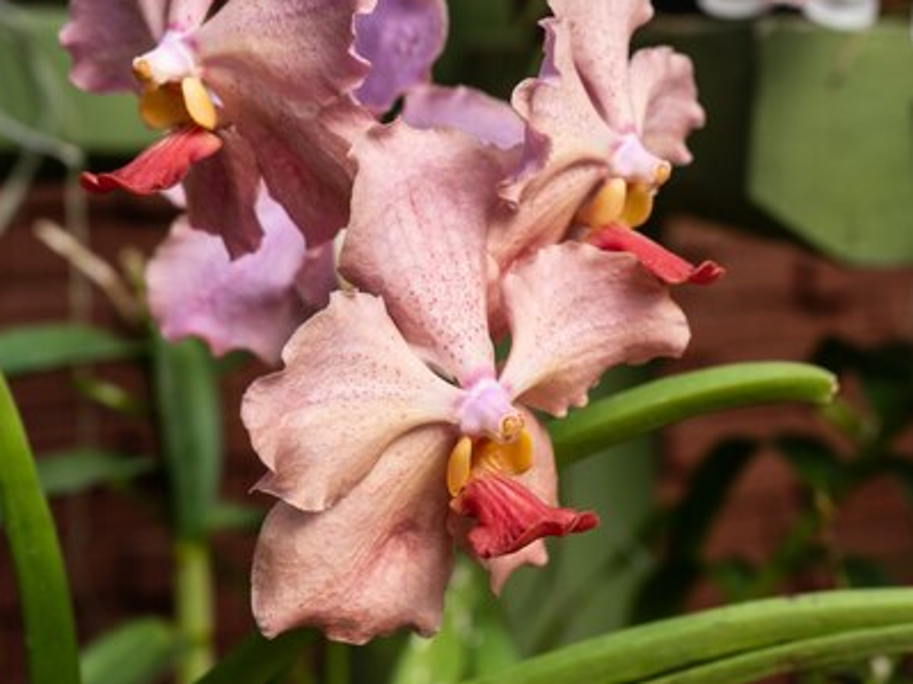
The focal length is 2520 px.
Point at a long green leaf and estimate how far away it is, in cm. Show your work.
Position in the image: (685, 403)
Edges: (550, 435), (831, 374)
Size in the image = √((831 - 550)² + (435 - 374)²) = 288 px
Physical size ≈ 5.1 cm
Distance = focal length × physical size / size in the image = 2520 × 5.1 / 288 = 44.6 cm
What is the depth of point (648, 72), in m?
0.48
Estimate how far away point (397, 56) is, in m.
0.48
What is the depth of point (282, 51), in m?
0.43
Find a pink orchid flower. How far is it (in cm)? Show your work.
Position in the image: (431, 396)
Edges: (326, 630), (504, 158)
Size in the image = √((504 - 326)² + (630 - 158)²) = 504 px
Physical size ≈ 8.2 cm
Distance = focal length × physical size / size in the image = 2520 × 8.2 / 504 = 41.0 cm
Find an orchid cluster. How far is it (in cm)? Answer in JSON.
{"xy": [385, 223], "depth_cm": 40.6}
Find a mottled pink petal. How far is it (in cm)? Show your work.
Position in the image: (426, 239)
Edges: (403, 122), (461, 383)
Size in the image = √((461 - 403)² + (383 - 122)²) = 267 px
Physical size ≈ 4.3 cm
Distance = focal length × physical size / size in the image = 2520 × 4.3 / 267 = 40.6 cm
